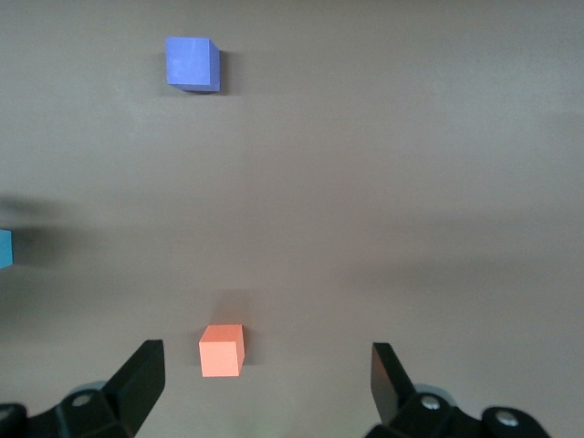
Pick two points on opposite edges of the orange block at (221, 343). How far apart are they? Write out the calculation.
Actual size: about 8.2 cm
Edges: (221, 325), (221, 376)
Size in the image = 376 - 325 = 51 px
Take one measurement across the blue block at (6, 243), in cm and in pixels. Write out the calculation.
Actual size: about 6.2 cm
Edges: (6, 230), (6, 266)
Size in the image = 266 - 230 = 36 px
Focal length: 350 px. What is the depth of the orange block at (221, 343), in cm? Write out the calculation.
Depth = focal length * actual size / size in the image = 350 * 8.2 / 51 = 56.3 cm
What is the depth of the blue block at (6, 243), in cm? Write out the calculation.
Depth = focal length * actual size / size in the image = 350 * 6.2 / 36 = 60.3 cm
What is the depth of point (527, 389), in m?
0.641
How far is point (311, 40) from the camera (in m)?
0.525
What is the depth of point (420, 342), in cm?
62.4
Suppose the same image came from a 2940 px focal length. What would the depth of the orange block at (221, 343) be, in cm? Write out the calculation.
Depth = focal length * actual size / size in the image = 2940 * 8.2 / 51 = 472.7 cm
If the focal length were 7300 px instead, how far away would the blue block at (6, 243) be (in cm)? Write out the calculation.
Depth = focal length * actual size / size in the image = 7300 * 6.2 / 36 = 1257.2 cm
